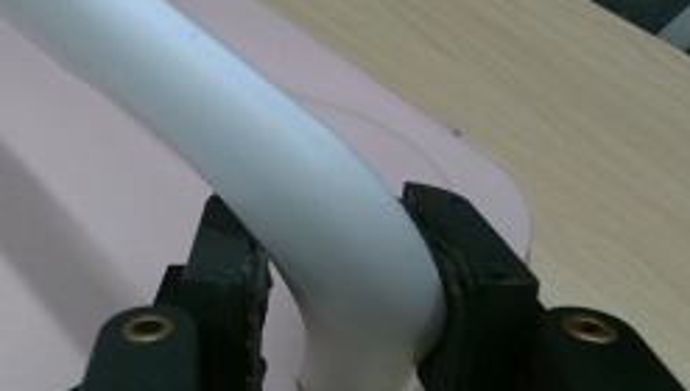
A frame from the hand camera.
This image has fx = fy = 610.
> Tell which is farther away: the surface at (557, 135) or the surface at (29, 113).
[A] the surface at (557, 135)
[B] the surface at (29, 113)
[A] the surface at (557, 135)
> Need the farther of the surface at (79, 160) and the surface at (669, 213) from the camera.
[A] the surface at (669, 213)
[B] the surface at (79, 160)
[A] the surface at (669, 213)
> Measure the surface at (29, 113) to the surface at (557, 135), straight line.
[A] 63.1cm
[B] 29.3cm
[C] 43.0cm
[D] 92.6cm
[B] 29.3cm
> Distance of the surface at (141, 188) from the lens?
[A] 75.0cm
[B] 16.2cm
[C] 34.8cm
[B] 16.2cm
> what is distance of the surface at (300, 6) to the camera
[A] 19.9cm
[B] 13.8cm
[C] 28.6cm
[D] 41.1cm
[D] 41.1cm
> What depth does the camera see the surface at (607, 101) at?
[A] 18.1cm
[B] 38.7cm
[B] 38.7cm
